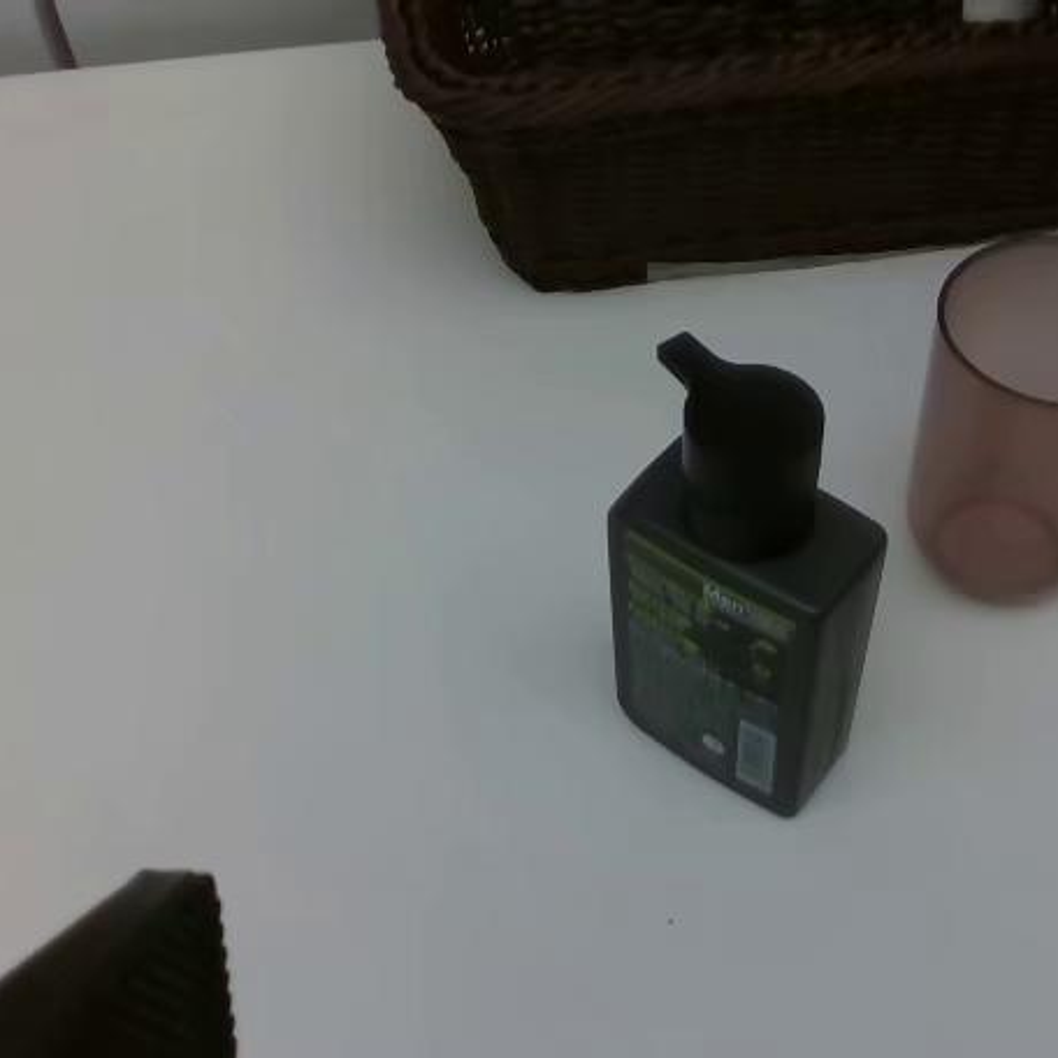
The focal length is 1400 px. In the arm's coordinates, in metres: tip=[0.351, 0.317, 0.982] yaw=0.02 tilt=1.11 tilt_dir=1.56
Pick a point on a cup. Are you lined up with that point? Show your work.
Cup: at (1047, 418)
Where the gripper would land if lowered straight down: below the picture
Offset right in the picture: about 0.110 m
Offset up in the picture: about 0.206 m
Picture right, in the arm's axes = (cos(yaw), sin(yaw)) = (cos(0.02), sin(0.02)) = (1.000, 0.020)
Picture up, in the arm's axes = (-sin(yaw), cos(yaw)) = (-0.020, 1.000)
Move = offset right * picture right + offset up * picture up = 0.110 * (1.000, 0.020) + 0.206 * (-0.020, 1.000) = (0.106, 0.208) m
Target = tip + move = (0.351, 0.317) + (0.106, 0.208) = (0.457, 0.525) m
Distance to move = sqrt(0.106^2 + 0.208^2) = 0.233 m
Lined up (within 0.02 m)? 0.233 >= 0.02, so no
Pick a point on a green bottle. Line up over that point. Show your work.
Green bottle: at (745, 613)
Where the gripper would land if lowered straight down: below the picture
Offset right in the picture: about 0.030 m
Offset up in the picture: about 0.148 m
Picture right, in the arm's axes = (cos(yaw), sin(yaw)) = (cos(0.02), sin(0.02)) = (1.000, 0.020)
Picture up, in the arm's axes = (-sin(yaw), cos(yaw)) = (-0.020, 1.000)
Move = offset right * picture right + offset up * picture up = 0.030 * (1.000, 0.020) + 0.148 * (-0.020, 1.000) = (0.027, 0.149) m
Target = tip + move = (0.351, 0.317) + (0.027, 0.149) = (0.378, 0.466) m
Distance to move = sqrt(0.027^2 + 0.149^2) = 0.151 m
Lined up already (within 0.02 m)? 0.151 >= 0.02, so no
